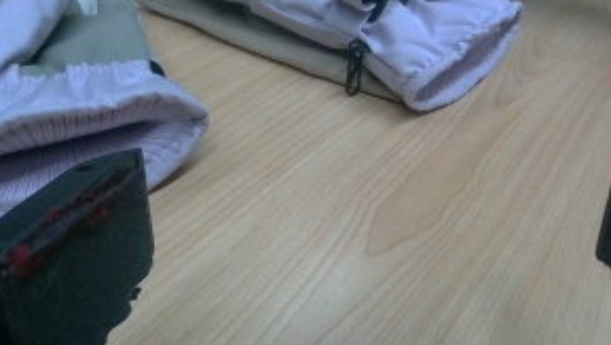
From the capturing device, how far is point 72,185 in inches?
2.89

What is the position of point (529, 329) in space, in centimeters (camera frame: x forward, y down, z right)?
(14.1, 4.9, 7.0)

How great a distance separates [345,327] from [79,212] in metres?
0.10

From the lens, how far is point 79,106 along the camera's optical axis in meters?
0.17

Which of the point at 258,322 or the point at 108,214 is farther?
the point at 258,322

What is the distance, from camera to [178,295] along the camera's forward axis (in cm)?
15.6

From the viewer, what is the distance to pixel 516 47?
0.30m

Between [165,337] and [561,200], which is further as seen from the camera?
[561,200]

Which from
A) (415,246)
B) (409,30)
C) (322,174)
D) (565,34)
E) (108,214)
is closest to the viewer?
(108,214)

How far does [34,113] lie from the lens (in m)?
0.17

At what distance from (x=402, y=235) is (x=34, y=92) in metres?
0.15

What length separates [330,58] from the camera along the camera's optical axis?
27.1 cm

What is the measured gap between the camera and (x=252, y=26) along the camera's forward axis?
0.30 metres

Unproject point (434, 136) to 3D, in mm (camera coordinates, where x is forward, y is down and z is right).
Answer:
(221, -18, 63)

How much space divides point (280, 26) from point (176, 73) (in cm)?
7.3

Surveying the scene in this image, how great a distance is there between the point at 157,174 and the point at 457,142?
13.7cm

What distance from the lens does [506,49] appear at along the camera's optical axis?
286 mm

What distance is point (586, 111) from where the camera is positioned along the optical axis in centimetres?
23.6

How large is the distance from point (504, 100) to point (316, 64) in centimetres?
10.9

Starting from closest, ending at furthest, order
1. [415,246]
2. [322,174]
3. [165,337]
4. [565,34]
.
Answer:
1. [165,337]
2. [415,246]
3. [322,174]
4. [565,34]

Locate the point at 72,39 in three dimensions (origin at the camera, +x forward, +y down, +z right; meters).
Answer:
(0.254, -0.073, -0.127)

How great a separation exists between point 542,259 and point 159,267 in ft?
0.45

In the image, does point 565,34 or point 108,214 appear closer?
point 108,214
